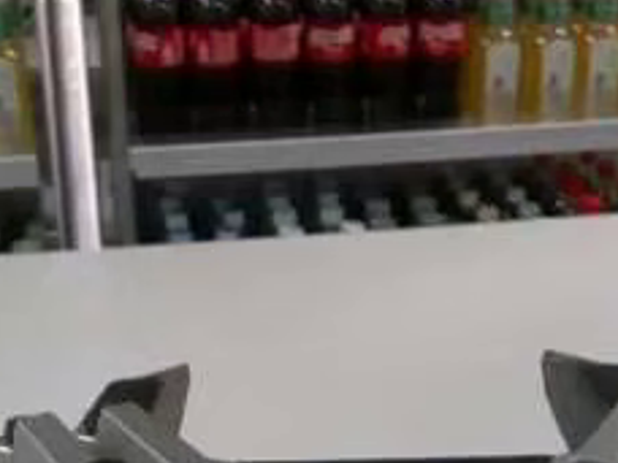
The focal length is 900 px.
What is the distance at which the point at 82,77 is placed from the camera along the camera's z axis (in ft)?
3.15

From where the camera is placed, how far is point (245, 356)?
0.51 m

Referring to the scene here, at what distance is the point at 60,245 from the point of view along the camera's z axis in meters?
1.04

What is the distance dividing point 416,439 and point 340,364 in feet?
0.25

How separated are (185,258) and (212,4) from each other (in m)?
0.53

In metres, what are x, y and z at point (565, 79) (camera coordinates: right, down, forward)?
(0.337, -0.199, 1.156)

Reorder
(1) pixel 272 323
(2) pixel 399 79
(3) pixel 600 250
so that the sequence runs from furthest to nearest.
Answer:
1. (2) pixel 399 79
2. (3) pixel 600 250
3. (1) pixel 272 323

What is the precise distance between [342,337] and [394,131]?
25.23 inches

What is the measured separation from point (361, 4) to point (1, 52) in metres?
0.44

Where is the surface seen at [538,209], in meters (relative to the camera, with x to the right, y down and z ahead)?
(0.327, -0.031, 1.267)

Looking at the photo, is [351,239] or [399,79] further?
[399,79]

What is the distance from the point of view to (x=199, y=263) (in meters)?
0.62

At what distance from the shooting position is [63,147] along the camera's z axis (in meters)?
0.99

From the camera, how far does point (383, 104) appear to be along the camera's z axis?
1145 millimetres

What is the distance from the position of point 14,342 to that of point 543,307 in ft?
1.04

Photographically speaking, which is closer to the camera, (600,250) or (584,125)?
(600,250)

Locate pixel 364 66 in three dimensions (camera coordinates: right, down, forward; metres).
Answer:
(0.071, -0.209, 1.124)

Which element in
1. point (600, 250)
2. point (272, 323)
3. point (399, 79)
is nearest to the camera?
point (272, 323)

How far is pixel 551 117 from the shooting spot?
1169 millimetres

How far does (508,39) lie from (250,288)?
678 millimetres

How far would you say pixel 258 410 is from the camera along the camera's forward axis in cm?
46.5

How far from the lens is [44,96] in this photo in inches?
38.67
